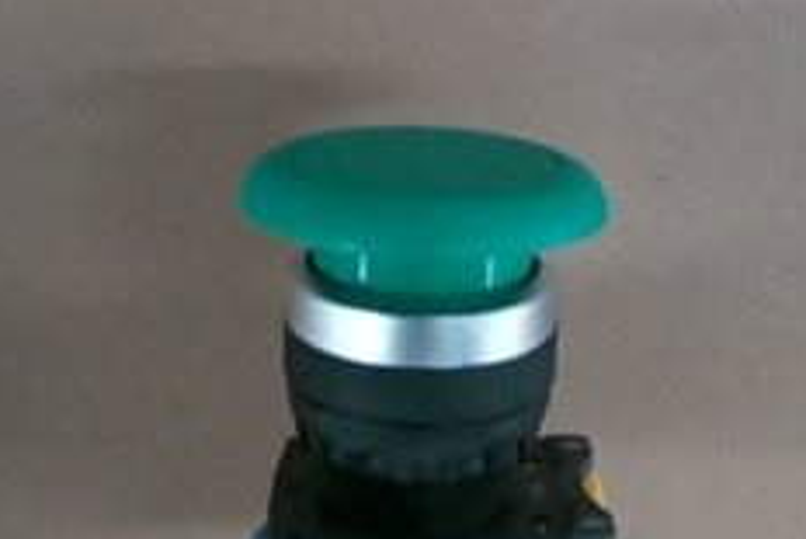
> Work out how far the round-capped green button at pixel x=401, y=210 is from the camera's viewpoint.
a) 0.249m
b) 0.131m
b
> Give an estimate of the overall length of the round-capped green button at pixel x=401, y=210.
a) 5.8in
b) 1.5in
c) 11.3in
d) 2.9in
b
